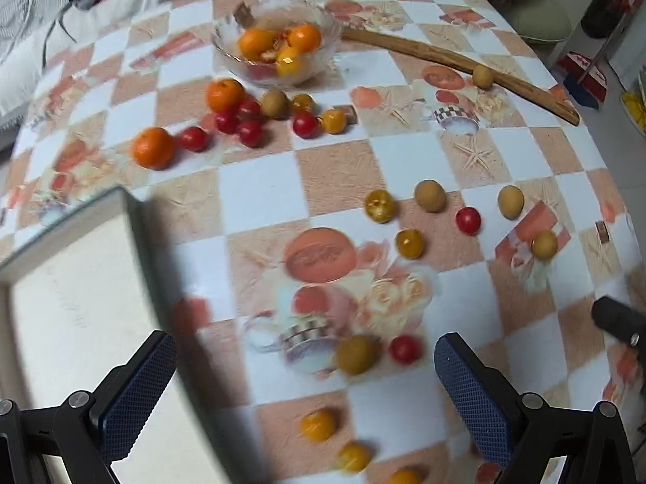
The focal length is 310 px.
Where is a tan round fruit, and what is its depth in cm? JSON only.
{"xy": [431, 195], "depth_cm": 21.5}
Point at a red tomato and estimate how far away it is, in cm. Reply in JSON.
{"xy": [193, 138], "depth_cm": 24.3}
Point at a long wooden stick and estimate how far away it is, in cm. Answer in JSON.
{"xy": [391, 43], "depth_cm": 28.7}
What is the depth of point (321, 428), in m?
0.172
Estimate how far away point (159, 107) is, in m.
0.278
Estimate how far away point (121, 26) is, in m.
0.334
